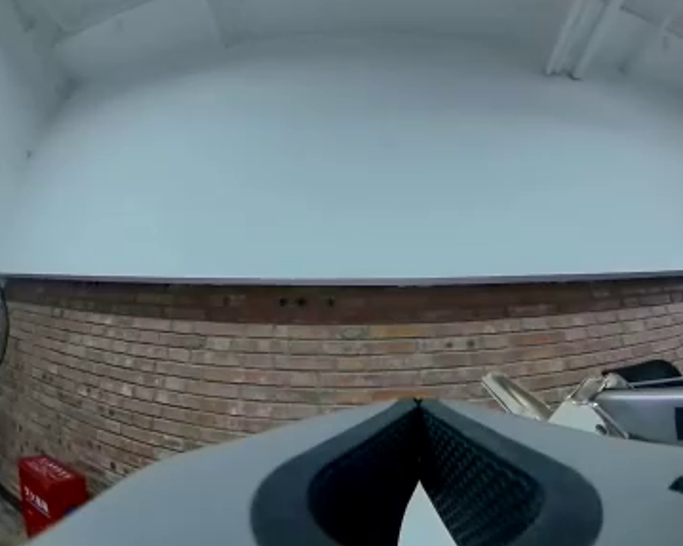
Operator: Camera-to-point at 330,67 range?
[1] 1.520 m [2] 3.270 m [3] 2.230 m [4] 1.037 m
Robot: [1] 1.520 m
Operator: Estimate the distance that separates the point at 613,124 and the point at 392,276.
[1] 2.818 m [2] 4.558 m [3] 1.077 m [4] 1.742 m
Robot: [4] 1.742 m
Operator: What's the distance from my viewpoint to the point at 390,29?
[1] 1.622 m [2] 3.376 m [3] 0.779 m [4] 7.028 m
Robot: [1] 1.622 m
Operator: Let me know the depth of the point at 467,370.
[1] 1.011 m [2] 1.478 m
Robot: [1] 1.011 m
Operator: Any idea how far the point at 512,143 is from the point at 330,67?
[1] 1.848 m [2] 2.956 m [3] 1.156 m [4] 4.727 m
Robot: [3] 1.156 m
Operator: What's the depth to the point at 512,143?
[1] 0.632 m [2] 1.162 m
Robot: [2] 1.162 m
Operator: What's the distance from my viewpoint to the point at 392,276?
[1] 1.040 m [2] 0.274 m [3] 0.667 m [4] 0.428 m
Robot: [1] 1.040 m
